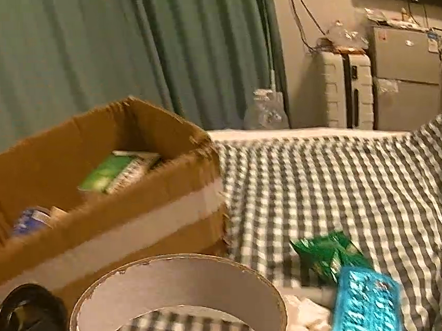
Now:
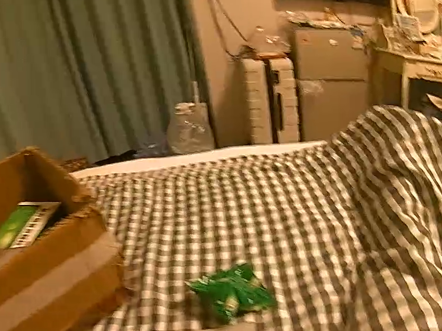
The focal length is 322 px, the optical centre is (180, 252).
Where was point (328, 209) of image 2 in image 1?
[417, 193]
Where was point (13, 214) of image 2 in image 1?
[107, 161]
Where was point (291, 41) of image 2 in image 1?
[369, 38]
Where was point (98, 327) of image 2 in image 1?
hidden
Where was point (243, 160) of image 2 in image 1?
[336, 140]
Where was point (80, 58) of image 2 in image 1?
[158, 38]
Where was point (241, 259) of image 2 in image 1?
[338, 228]
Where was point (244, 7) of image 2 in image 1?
[323, 0]
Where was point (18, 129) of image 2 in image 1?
[95, 100]
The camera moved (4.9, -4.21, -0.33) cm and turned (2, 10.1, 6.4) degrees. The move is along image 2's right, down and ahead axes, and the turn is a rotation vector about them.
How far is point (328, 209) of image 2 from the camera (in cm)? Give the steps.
Same point in image 1: (417, 193)
Lens distortion: too large to triangulate
Depth by eye ≈ 41.4 cm
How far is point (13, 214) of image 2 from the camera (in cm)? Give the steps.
Same point in image 1: (107, 161)
Lens distortion: too large to triangulate
Depth by eye ≈ 40.7 cm
